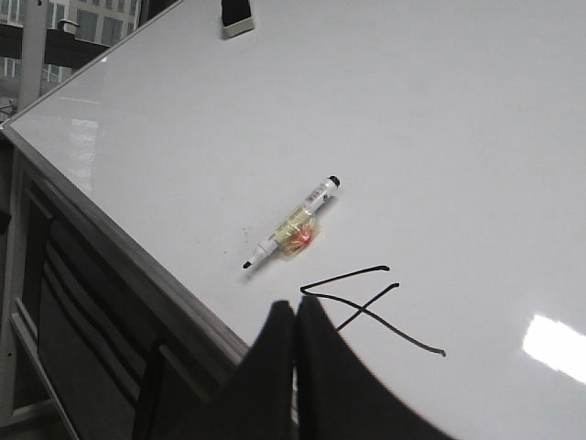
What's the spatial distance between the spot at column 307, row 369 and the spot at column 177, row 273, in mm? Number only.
409
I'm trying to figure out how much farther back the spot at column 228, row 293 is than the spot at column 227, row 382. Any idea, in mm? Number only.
357
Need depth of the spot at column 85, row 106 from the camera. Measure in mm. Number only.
795
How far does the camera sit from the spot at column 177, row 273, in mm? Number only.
471
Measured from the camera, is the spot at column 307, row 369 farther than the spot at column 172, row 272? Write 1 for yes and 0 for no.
0
